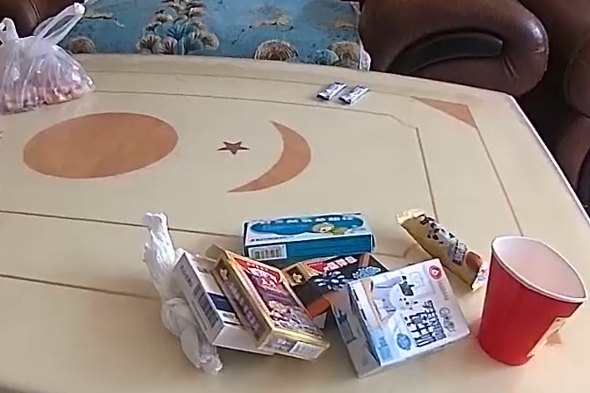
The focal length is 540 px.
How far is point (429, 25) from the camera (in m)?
1.227
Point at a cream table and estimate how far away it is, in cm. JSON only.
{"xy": [77, 323], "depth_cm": 42.2}
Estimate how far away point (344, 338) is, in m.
0.406
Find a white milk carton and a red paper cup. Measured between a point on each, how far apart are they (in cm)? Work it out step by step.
White milk carton: pixel (398, 321), depth ≈ 38.0 cm
Red paper cup: pixel (528, 299), depth ≈ 36.8 cm
Difference across the image ≈ 9.7 cm
Depth difference = 38.0 − 36.8 = 1.2 cm
Total distance = √(difference across the image² + depth difference²) = √(9.7² + 1.2²) = 9.8 cm
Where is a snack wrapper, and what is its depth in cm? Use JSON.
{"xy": [442, 237], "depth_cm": 50.0}
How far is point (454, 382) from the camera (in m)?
0.400
